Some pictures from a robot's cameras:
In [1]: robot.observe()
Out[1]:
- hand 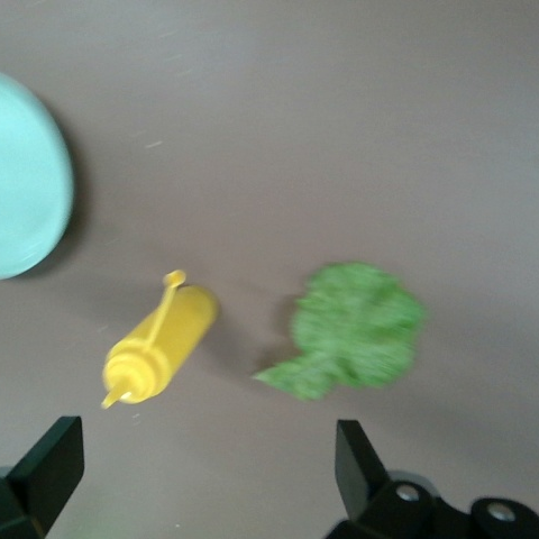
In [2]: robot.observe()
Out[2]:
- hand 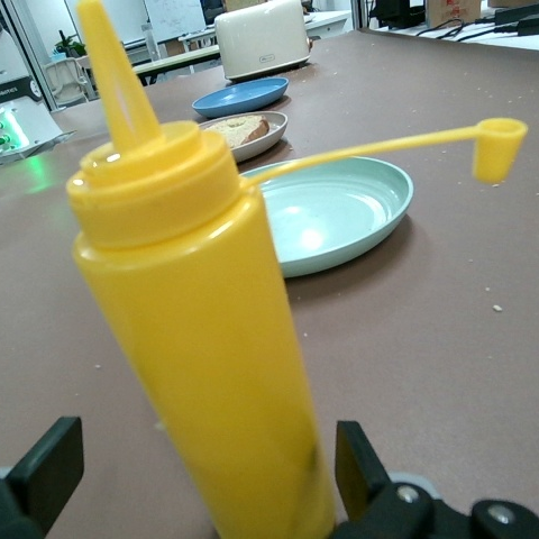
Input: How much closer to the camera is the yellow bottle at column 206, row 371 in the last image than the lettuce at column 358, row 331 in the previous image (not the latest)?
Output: 29.8 centimeters
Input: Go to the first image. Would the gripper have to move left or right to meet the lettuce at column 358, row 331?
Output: Right
